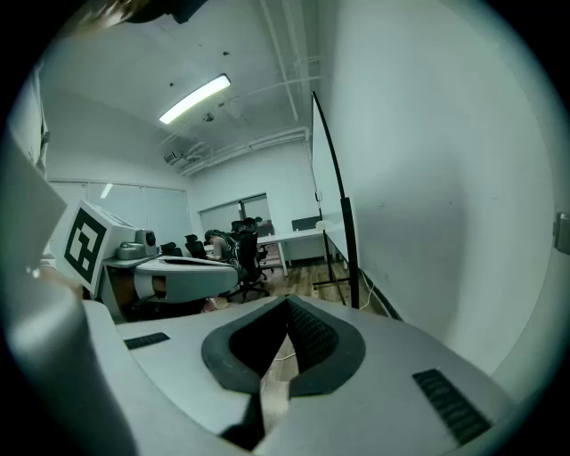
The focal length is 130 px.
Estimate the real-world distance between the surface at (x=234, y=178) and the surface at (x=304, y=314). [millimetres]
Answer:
3601 mm
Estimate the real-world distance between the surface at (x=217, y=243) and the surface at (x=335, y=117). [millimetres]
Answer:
2596 mm
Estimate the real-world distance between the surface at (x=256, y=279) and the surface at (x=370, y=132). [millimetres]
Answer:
2216 mm
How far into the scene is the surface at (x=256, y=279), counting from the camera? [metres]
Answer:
1.875 m
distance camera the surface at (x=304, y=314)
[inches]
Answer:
3.2 in
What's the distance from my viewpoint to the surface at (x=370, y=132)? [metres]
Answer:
0.938 m
